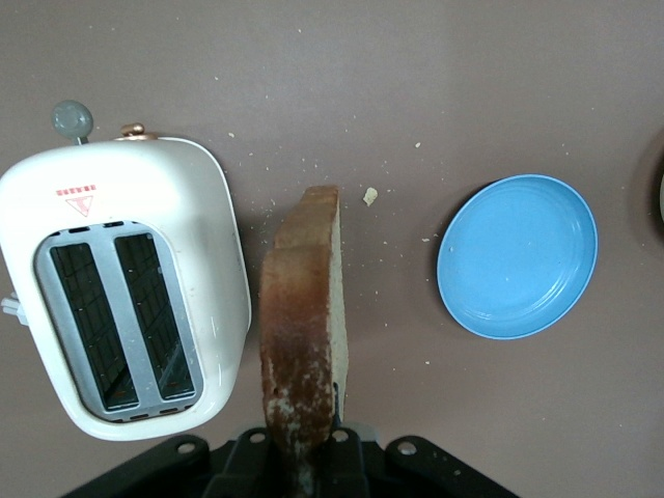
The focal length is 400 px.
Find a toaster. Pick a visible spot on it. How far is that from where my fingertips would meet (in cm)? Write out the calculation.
Where the fingertips would meet: at (310, 405), depth ≈ 16.4 cm
Toaster: at (120, 239), depth ≈ 27.8 cm
Forward = object depth - fingertip depth = 27.8 - 16.4 = 11.4 cm
Right of the fingertips ≈ -13.9 cm
Down from the fingertips ≈ -7.2 cm
Distance = √(forward² + right² + down²) = √(11.4² + (-13.9)² + (-7.2)²) = 19.4 cm
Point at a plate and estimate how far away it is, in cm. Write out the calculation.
Pixel: (517, 256)
Edges: (455, 318), (578, 195)
Size in the image = √((578 - 455)² + (318 - 195)²) = 174 px
Physical size ≈ 19.8 cm
Distance from the camera = focal length · physical size / size in the image = 400 · 19.8 / 174 = 45.5 cm
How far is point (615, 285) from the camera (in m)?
0.52
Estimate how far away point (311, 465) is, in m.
0.11
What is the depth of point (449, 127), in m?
0.44
